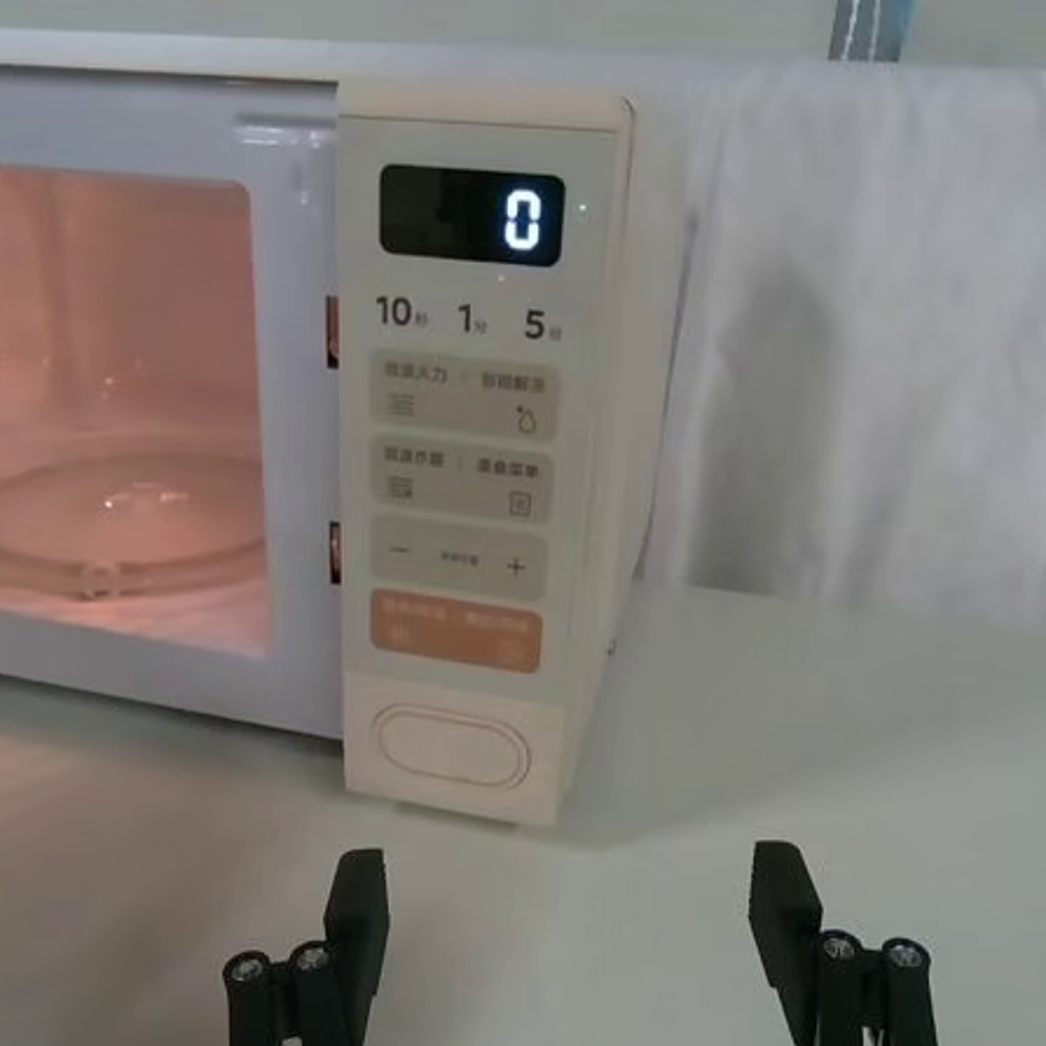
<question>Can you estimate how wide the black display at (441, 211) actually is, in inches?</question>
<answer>0.9 in</answer>
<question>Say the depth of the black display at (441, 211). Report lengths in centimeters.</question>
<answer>25.5 cm</answer>
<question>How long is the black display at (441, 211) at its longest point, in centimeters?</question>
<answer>5.1 cm</answer>
